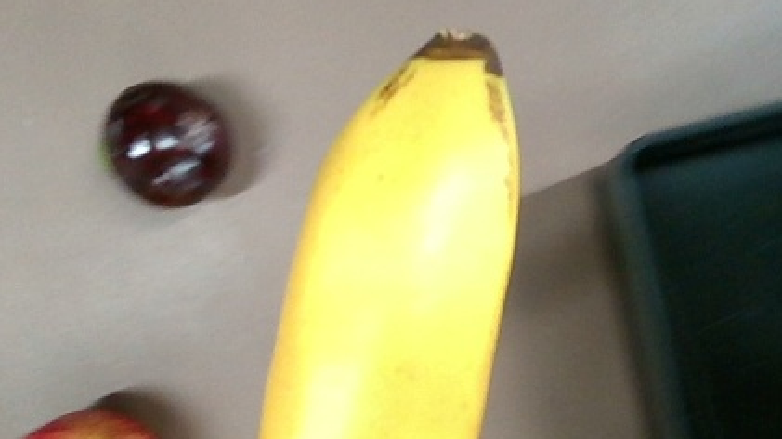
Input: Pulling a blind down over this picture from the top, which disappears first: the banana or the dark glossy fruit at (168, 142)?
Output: The dark glossy fruit
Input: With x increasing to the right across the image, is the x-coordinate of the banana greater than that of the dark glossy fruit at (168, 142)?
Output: Yes
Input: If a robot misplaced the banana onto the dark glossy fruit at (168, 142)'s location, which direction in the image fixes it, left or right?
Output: Right
